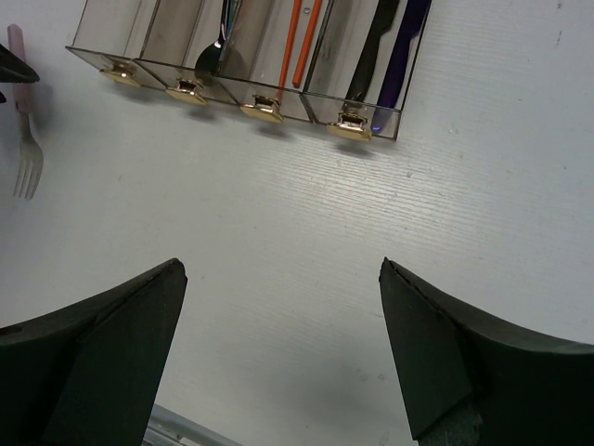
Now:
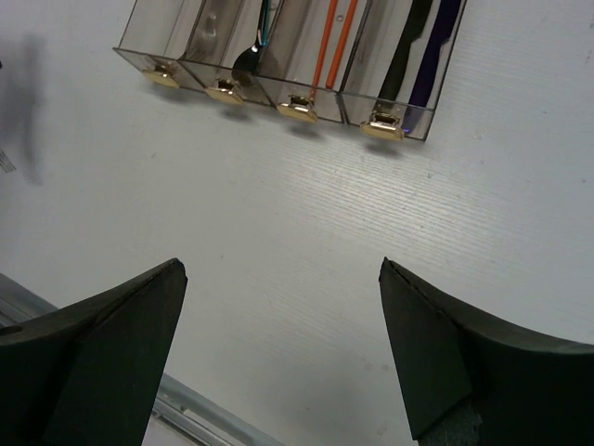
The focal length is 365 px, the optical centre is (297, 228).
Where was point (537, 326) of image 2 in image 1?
[529, 321]
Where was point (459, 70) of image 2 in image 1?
[431, 61]
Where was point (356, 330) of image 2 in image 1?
[347, 341]
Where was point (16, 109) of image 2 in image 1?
out of view
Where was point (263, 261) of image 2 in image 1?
[244, 277]
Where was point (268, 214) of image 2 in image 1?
[245, 227]
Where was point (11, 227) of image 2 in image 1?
out of view
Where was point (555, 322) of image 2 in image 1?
[546, 315]
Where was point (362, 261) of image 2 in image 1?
[347, 269]
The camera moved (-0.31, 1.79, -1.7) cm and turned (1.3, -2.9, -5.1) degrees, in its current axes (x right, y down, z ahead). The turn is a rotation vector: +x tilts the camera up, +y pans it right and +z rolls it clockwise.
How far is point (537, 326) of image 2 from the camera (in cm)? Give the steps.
Match in image 1: (529, 321)
Lens distortion: small
With the camera's turn undone = (529, 321) rotated by (-1.3, 2.9, 5.1) degrees = (547, 355)
Parallax in y = 355 − 326 = 29 px
Pixels from centre = 355 − 228 = 127 px
Depth = (focal length × move down − pixels from centre × move ahead) ÷ parallax = (365 × 1.79 − 127 × (-1.7)) ÷ 29 = (653.35 − (-215.9)) ÷ 29 = 869.25 ÷ 29 = 30.0 cm
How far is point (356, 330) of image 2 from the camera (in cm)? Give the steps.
Match in image 1: (347, 341)
Lens distortion: small
With the camera's turn undone = (347, 341) rotated by (-1.3, 2.9, 5.1) degrees = (356, 356)
Parallax in y = 356 − 330 = 26 px
Pixels from centre = 356 − 228 = 128 px
Depth = (focal length × move down − pixels from centre × move ahead) ÷ parallax = (365 × 1.79 − 128 × (-1.7)) ÷ 26 = (653.35 − (-217.6)) ÷ 26 = 870.95 ÷ 26 = 33.5 cm
